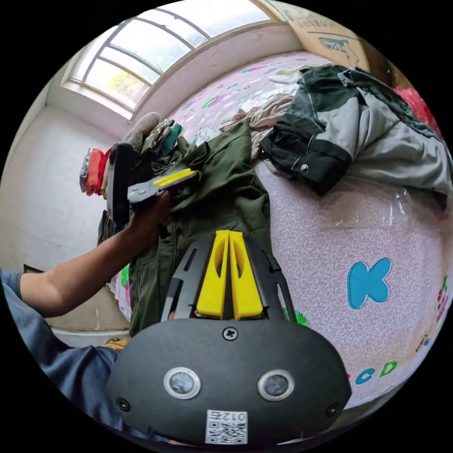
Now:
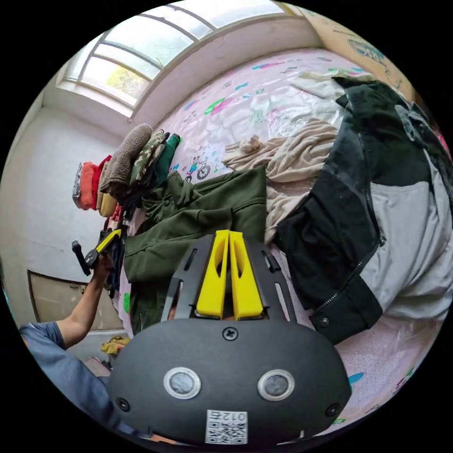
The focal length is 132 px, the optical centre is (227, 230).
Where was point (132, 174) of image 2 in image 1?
[144, 146]
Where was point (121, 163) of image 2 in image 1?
[136, 137]
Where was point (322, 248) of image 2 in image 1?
[287, 138]
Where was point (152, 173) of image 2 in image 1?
[160, 148]
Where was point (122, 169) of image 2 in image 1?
[137, 140]
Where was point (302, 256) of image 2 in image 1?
[277, 149]
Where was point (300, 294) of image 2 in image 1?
[282, 170]
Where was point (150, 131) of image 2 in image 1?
[158, 118]
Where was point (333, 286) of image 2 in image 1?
[303, 155]
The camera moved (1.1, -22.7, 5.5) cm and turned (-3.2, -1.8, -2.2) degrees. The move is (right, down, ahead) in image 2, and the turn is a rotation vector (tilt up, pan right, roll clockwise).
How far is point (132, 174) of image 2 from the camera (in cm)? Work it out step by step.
Match in image 1: (144, 146)
Lens distortion: too large to triangulate
Depth ≈ 42.9 cm
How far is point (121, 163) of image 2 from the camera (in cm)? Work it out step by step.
Match in image 1: (136, 137)
Lens distortion: too large to triangulate
Depth ≈ 38.4 cm
